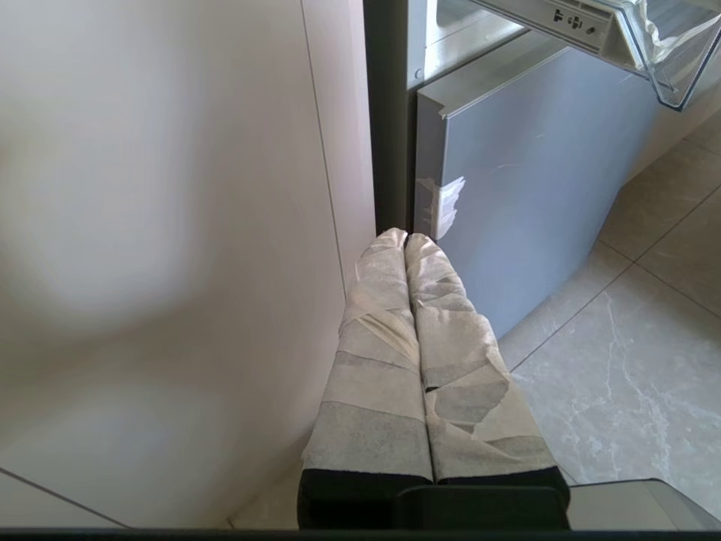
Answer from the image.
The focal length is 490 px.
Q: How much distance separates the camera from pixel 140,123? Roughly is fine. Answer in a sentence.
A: The estimated depth of pixel 140,123 from the camera is 39 cm.
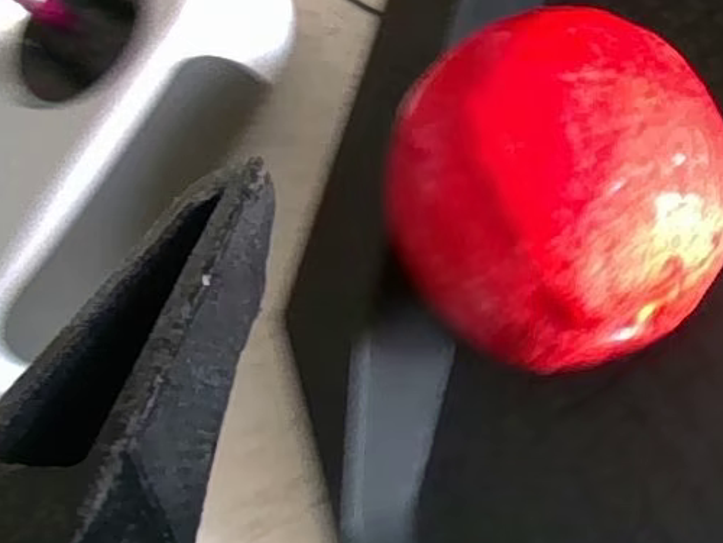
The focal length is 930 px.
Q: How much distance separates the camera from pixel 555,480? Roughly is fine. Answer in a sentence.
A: The estimated depth of pixel 555,480 from the camera is 23 cm.
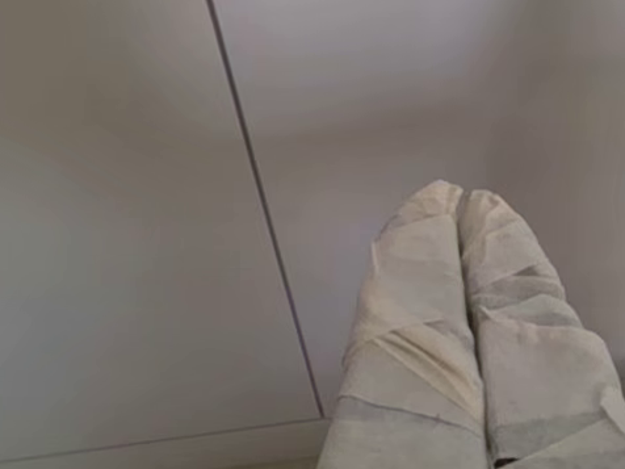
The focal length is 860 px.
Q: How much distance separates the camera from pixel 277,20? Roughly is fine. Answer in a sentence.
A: The estimated depth of pixel 277,20 from the camera is 62 cm.
